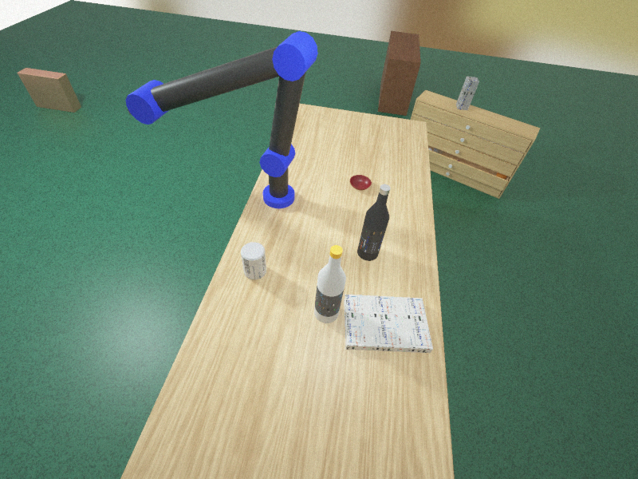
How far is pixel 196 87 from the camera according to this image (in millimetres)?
1011

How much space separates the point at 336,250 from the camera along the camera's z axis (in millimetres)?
843

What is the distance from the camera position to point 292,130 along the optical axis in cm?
113.8

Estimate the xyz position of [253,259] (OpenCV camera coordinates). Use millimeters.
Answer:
(-199, 62, 1050)

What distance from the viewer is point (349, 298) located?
1075mm

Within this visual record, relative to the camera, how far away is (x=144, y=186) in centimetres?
250.9

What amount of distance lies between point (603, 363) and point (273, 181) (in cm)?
196.5

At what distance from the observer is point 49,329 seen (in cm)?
175.7

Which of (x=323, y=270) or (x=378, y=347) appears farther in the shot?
(x=378, y=347)

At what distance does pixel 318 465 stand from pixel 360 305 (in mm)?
432

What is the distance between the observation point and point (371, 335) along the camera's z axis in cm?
99.8

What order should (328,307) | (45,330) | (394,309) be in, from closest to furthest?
(328,307), (394,309), (45,330)

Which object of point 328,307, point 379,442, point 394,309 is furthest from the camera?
point 394,309

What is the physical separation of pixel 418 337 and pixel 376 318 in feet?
0.419

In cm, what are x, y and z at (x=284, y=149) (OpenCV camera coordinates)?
(-11.9, -30.7, 118.3)

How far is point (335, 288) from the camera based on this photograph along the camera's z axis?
90.6 centimetres

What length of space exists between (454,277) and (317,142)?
1.195 meters

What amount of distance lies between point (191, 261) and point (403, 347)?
1516mm

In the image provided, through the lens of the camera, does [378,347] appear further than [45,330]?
No

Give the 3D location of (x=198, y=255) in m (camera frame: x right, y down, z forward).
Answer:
(-0.743, 0.096, 2.131)

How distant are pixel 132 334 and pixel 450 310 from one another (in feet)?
5.647

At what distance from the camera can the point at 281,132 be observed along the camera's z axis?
1.125 meters
